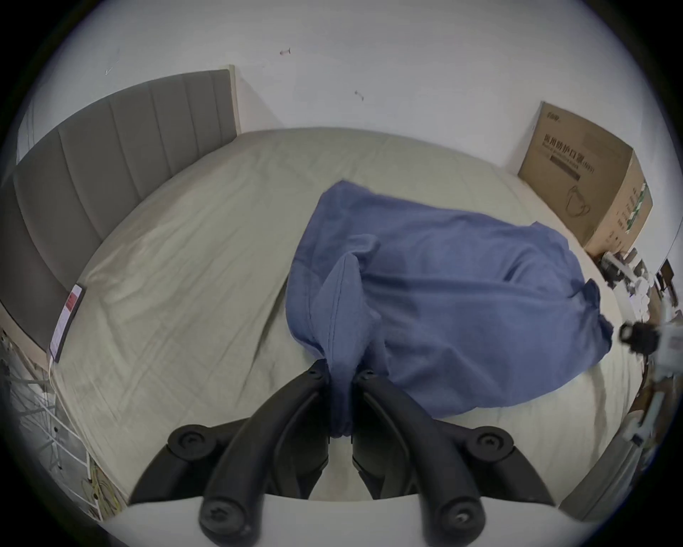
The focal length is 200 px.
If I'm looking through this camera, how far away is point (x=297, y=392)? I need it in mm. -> 74
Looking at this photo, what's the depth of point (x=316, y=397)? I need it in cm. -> 7.5
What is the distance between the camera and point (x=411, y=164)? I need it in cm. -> 47.5
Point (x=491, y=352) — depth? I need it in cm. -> 15.3
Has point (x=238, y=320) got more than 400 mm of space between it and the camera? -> no
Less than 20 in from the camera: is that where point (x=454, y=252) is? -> yes
